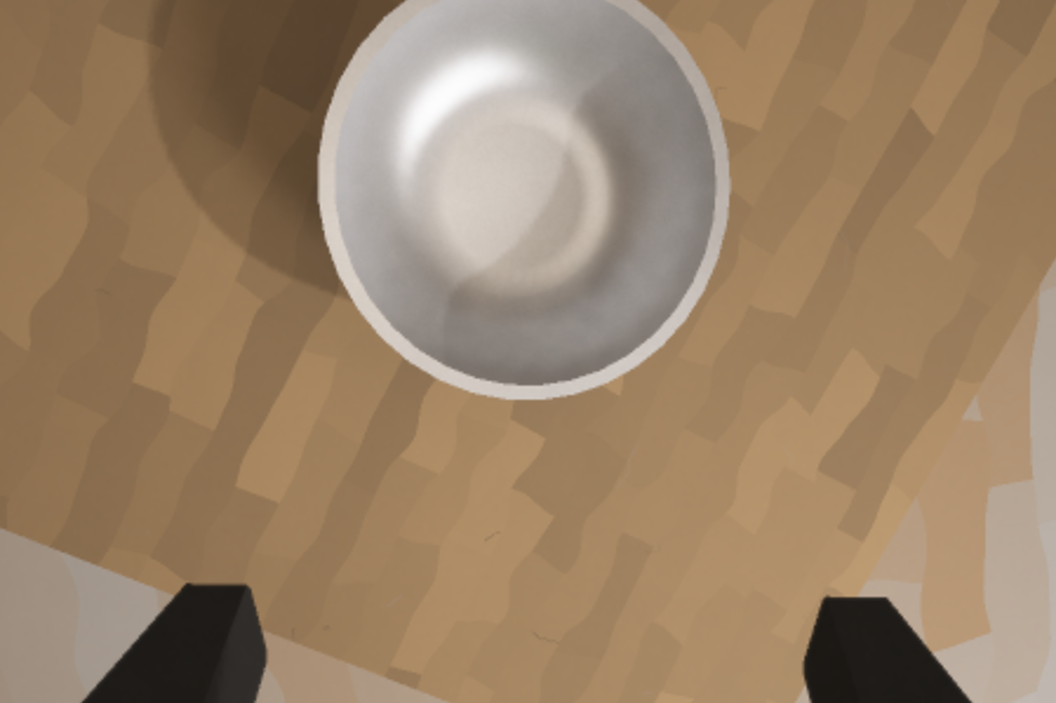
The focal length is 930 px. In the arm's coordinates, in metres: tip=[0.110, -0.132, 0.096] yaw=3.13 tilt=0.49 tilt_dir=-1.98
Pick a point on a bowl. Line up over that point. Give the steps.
Bowl: at (523, 182)
Going straight down, the gripper lands at: (436, 427)
Gap right in the image ≈ 0.018 m
Gap up in the image ≈ 0.054 m
Image right, in the arm's axes = (cos(yaw), sin(yaw)) = (cos(3.13), sin(3.13)) = (-1.000, 0.012)
Image up, in the arm's axes = (-sin(yaw), cos(yaw)) = (-0.012, -1.000)
Move = gap right × image right + gap up × image up = 0.018 × (-1.000, 0.012) + 0.054 × (-0.012, -1.000) = (-0.019, -0.054) m
New position = tip + move = (0.110, -0.132) + (-0.019, -0.054) = (0.091, -0.186) m
Length of the move = √((-0.019)² + (-0.054)²) = 0.057 m
Lined up already (within 0.02 m)? 0.057 ≥ 0.02, so no
